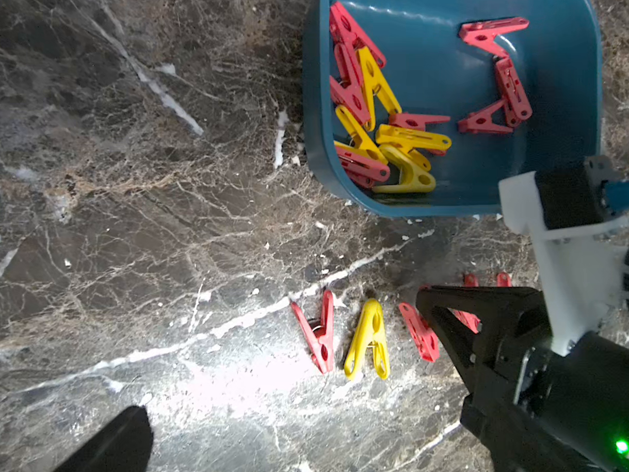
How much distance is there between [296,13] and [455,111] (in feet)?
0.508

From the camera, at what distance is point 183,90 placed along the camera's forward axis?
22.2cm

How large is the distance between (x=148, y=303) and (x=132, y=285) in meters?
0.014

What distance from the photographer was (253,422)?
0.254 metres

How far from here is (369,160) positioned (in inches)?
9.67

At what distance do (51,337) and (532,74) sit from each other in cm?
42.1

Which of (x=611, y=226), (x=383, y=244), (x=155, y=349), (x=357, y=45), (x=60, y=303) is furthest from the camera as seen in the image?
(x=383, y=244)

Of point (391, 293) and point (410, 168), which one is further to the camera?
point (391, 293)

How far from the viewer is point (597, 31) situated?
270 mm

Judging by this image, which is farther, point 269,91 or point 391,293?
point 391,293

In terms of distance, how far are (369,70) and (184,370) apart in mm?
239

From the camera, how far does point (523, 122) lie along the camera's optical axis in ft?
1.067

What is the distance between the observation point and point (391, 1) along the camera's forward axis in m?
0.261

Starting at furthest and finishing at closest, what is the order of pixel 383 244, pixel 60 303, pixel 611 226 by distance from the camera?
pixel 383 244 > pixel 60 303 > pixel 611 226

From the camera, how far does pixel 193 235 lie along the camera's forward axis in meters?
0.230

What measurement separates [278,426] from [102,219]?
18.1 centimetres

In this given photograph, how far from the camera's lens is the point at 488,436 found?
99 mm

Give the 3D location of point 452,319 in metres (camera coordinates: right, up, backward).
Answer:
(0.103, -0.058, -0.261)

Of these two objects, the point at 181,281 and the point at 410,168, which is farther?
the point at 410,168

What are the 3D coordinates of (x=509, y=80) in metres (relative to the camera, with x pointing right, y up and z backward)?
(0.172, 0.129, -0.303)

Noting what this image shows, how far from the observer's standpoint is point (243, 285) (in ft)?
0.803

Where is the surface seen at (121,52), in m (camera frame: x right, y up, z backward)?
(-0.118, 0.105, -0.208)

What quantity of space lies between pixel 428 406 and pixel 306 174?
0.721 feet
